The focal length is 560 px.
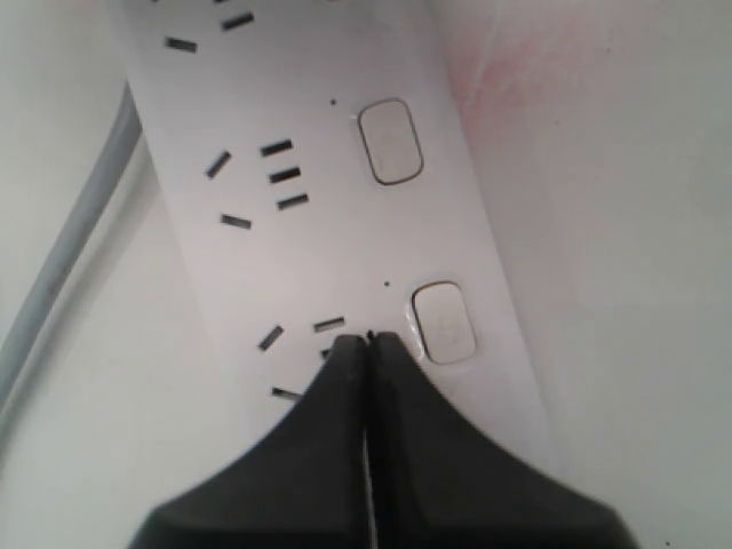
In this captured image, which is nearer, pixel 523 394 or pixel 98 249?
pixel 523 394

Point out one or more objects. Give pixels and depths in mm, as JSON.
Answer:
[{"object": "power strip", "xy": [308, 90], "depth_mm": 115}]

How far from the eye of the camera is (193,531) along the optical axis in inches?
2.00

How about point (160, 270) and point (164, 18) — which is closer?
point (164, 18)

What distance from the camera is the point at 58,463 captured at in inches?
6.36

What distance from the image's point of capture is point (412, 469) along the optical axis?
68mm

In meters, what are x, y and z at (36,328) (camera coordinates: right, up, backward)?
(-0.090, -0.022, -0.156)

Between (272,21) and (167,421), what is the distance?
0.108m

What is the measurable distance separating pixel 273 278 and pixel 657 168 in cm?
9.1

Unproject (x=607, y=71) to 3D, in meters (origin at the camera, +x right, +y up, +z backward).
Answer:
(0.056, 0.041, -0.130)

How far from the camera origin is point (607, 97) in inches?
5.15

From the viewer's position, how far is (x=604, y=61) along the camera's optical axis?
0.130 meters

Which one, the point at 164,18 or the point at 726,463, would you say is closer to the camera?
the point at 164,18

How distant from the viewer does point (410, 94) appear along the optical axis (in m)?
0.113

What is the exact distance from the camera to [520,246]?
13.7 centimetres

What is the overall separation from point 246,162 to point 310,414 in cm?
5.8

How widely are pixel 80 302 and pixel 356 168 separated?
9.1cm

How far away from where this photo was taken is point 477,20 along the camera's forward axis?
5.20 inches
